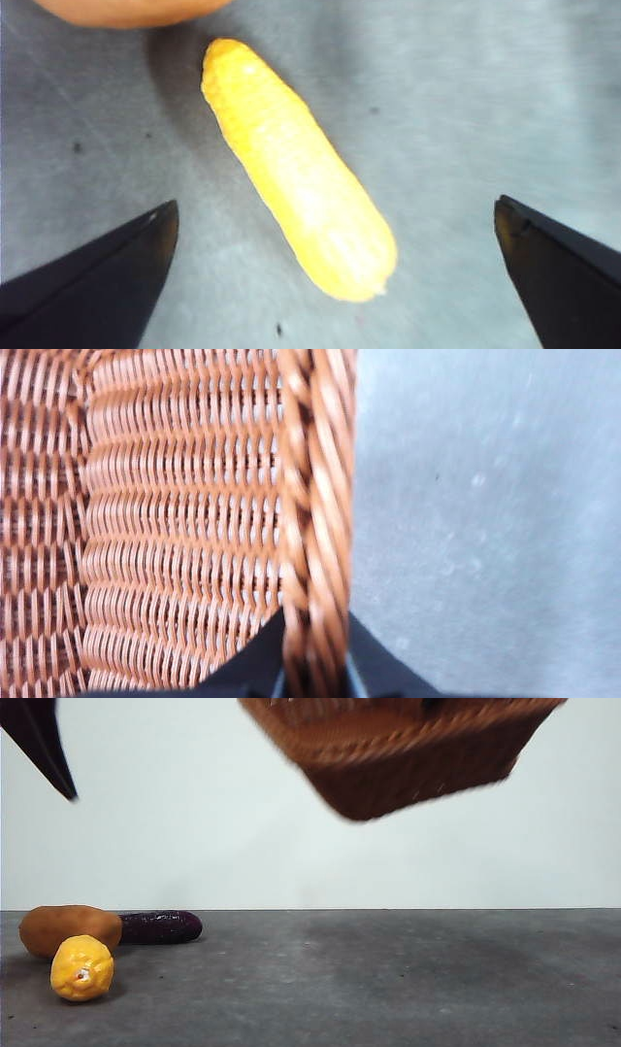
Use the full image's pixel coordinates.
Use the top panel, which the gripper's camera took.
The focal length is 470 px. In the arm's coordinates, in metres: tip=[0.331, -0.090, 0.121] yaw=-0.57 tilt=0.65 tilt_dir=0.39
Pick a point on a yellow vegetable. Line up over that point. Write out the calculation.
Yellow vegetable: at (295, 165)
Going straight down, the gripper lands at: (263, 207)
Offset right in the image ≈ 0.010 m
Offset up in the image ≈ 0.018 m
Image right, in the arm's axes = (cos(yaw), sin(yaw)) = (cos(-0.57), sin(-0.57)) = (0.842, -0.540)
Image up, in the arm's axes = (-sin(yaw), cos(yaw)) = (0.540, 0.842)
Move = offset right · image right + offset up · image up = 0.010 · (0.842, -0.540) + 0.018 · (0.540, 0.842) = (0.018, 0.010) m
Target = tip + move = (0.331, -0.090) + (0.018, 0.010) = (0.349, -0.080) m
Distance to move = √(0.018² + 0.010²) = 0.021 m
Lined up before the move (within 0.02 m)? 0.021 ≥ 0.02, so no
